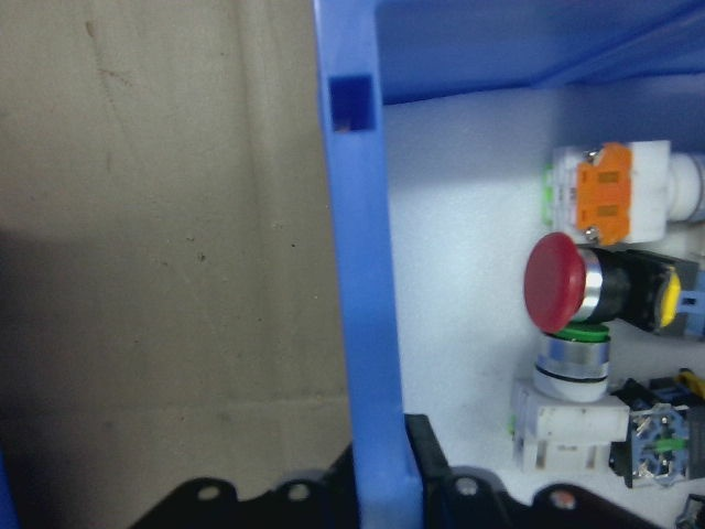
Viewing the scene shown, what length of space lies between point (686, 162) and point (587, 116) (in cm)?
4.4

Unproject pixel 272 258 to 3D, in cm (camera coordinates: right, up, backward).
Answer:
(-4.1, 0.3, -24.6)

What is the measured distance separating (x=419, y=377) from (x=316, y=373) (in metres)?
0.053

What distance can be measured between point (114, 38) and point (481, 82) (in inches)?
6.43

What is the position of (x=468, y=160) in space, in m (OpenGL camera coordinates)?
(0.049, 0.045, -0.223)

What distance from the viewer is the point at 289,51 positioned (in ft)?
0.755

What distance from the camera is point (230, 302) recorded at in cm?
25.0

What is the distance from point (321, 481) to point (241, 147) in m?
0.166

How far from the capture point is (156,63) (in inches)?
9.06

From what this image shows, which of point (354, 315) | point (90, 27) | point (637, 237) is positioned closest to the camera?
point (354, 315)

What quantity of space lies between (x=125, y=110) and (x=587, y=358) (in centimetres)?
22.8

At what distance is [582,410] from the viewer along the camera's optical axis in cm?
20.5

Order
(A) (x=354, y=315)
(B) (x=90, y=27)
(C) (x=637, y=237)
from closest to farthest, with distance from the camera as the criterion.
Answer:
(A) (x=354, y=315) < (C) (x=637, y=237) < (B) (x=90, y=27)

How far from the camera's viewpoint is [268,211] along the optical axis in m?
0.242

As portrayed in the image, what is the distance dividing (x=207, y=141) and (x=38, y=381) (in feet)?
0.487

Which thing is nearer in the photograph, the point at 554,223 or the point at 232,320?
the point at 554,223

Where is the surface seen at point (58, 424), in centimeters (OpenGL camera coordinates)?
(-15.2, -8.2, -25.9)

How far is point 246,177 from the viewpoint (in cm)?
24.0

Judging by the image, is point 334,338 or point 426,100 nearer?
point 426,100

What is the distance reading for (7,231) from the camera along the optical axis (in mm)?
242

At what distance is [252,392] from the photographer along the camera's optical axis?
0.258m

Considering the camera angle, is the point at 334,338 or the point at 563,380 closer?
the point at 563,380

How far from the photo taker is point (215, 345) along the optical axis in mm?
254
